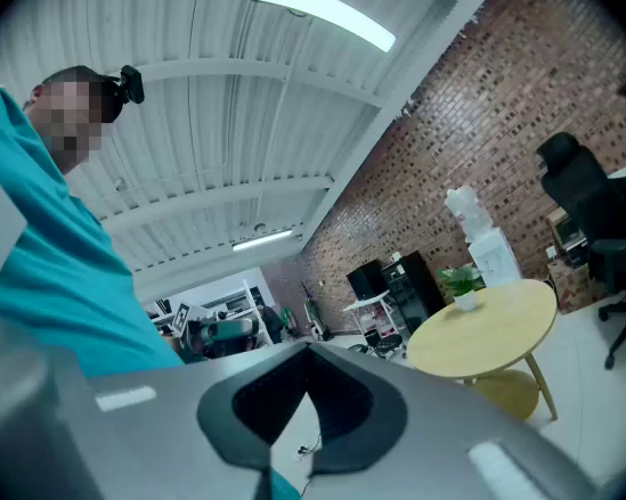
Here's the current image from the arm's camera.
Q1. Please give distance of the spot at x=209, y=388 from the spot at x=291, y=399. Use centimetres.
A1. Approximately 5.3 cm

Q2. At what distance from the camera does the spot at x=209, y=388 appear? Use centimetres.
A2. Approximately 4.9 cm

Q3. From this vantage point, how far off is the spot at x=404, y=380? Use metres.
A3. Approximately 0.057 m

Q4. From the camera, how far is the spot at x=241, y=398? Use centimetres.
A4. Approximately 5.1 cm

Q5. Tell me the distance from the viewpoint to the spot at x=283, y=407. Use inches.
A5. Approximately 2.9 in

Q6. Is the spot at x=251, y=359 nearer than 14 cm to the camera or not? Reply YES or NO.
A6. YES

